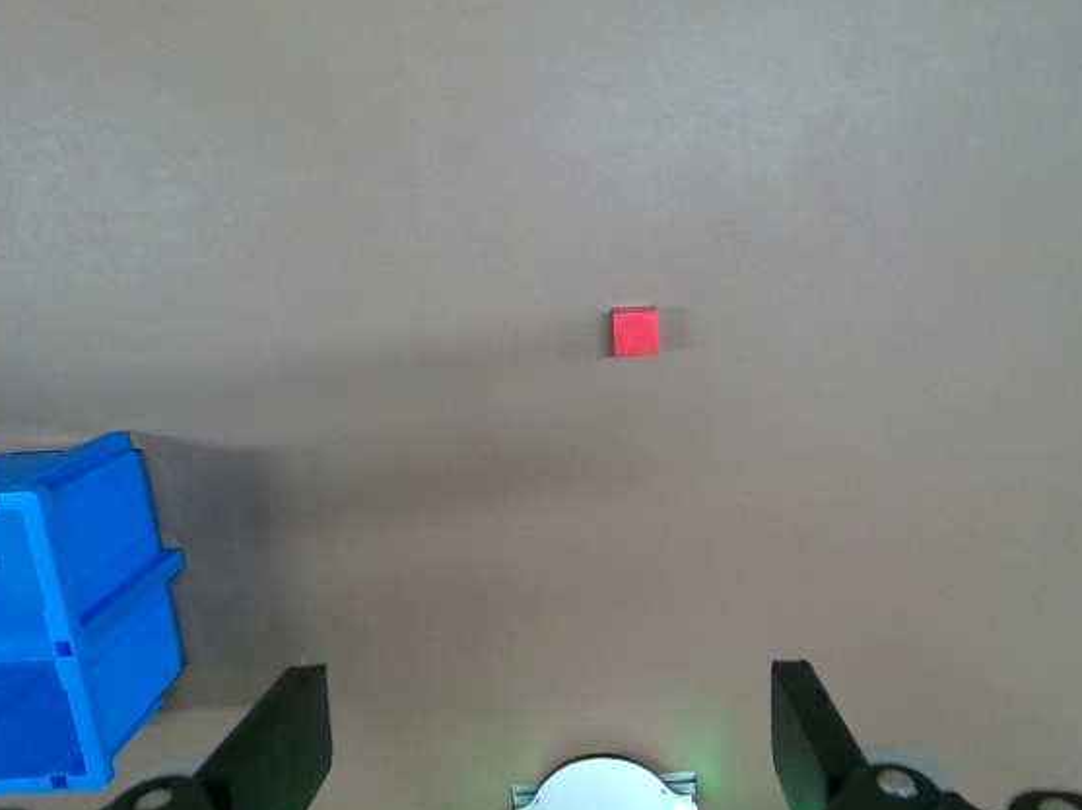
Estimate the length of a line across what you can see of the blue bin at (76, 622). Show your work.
True size ≈ 26.7 cm
Opposite edges: (78, 447), (78, 789)
Size in pixels = 789 − 447 = 342 px
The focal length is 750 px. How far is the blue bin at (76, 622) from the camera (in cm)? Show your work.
Distance from the camera = focal length × true size ÷ size in pixels = 750 × 26.7 ÷ 342 = 58.6 cm
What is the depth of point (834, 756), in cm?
11.4
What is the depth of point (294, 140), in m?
0.603
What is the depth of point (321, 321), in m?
0.640
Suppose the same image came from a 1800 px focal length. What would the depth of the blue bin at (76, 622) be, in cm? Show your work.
Distance from the camera = focal length × true size ÷ size in pixels = 1800 × 26.7 ÷ 342 = 140.5 cm
